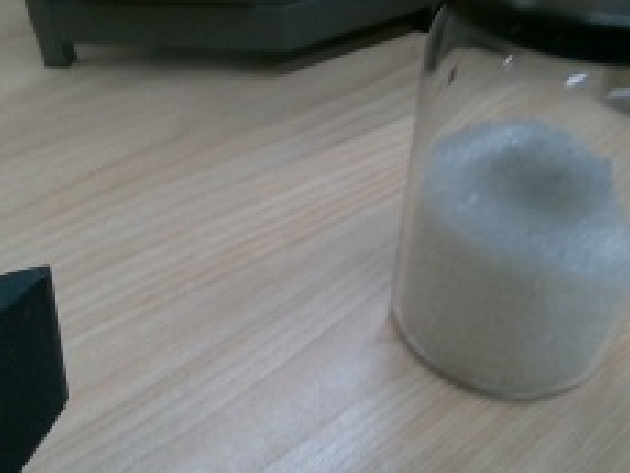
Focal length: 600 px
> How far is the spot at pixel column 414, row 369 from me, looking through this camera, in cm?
approximately 11.9 cm
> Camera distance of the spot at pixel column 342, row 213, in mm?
approximately 161 mm
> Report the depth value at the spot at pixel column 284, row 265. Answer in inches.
approximately 5.7 in
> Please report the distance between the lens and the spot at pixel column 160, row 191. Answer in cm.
approximately 16.9 cm
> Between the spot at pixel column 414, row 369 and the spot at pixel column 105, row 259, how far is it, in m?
approximately 0.078 m
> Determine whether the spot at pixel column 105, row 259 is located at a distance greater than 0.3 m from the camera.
no
